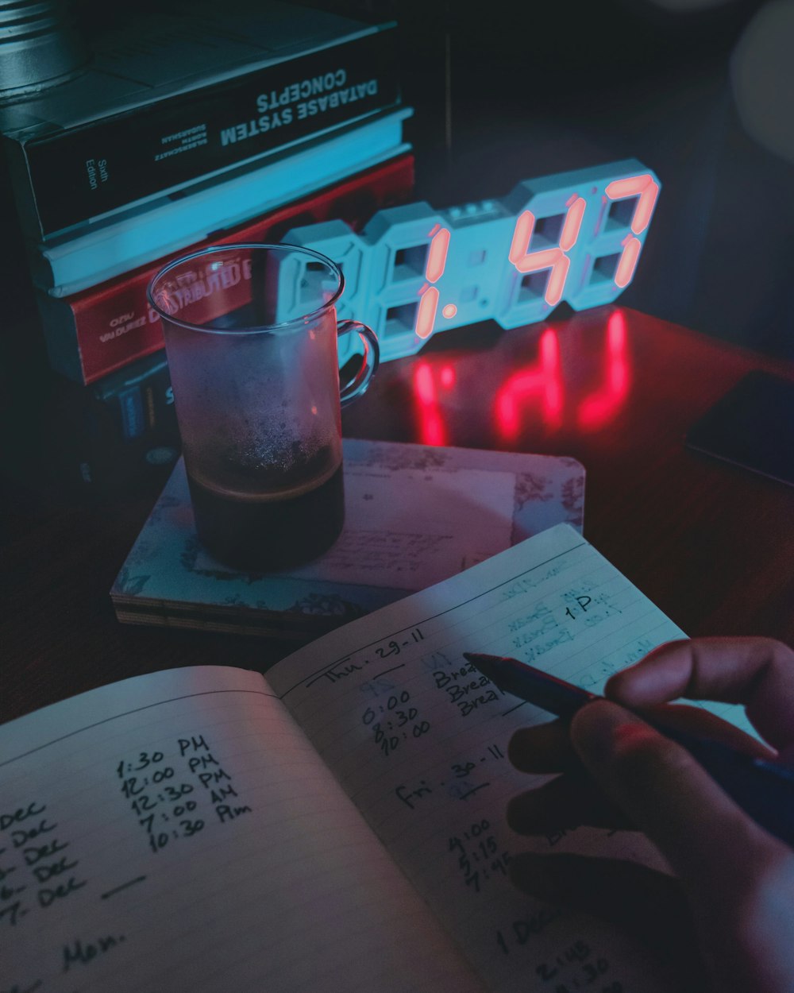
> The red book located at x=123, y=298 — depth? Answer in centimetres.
53.5 centimetres
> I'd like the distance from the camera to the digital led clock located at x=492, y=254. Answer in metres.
0.634 metres
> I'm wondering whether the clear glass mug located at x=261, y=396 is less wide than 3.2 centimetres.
No
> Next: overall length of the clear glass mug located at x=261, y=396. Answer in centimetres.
12.9 centimetres
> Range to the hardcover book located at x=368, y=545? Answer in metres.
0.512 metres
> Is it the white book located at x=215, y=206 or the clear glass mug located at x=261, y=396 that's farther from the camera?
The white book
